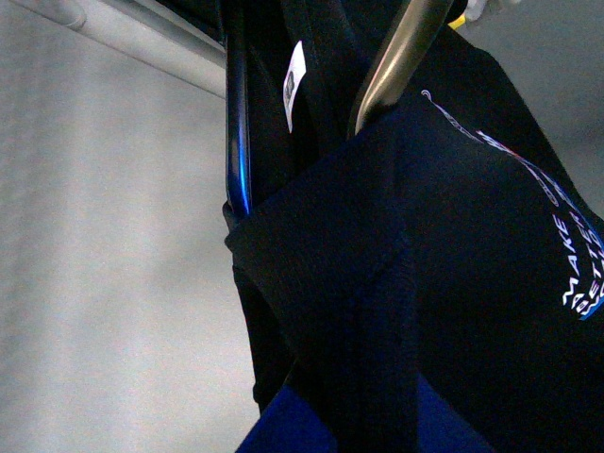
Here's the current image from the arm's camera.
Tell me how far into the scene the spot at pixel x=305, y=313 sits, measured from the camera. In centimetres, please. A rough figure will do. Estimated at 7 centimeters.
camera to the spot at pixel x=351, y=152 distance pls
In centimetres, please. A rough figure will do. Roughly 7 centimeters from the viewpoint.
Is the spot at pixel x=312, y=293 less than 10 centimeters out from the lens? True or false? True
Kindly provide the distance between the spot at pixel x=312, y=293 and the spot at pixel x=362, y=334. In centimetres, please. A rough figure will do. 1 centimeter or so.
